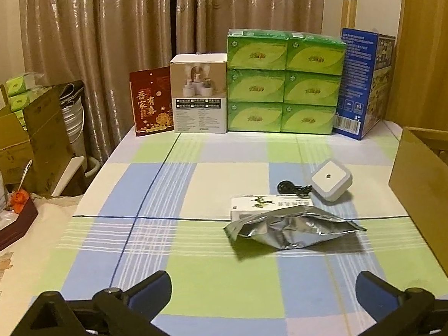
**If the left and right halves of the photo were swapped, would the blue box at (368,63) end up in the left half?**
Yes.

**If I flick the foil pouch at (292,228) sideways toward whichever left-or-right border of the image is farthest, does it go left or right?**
Left.

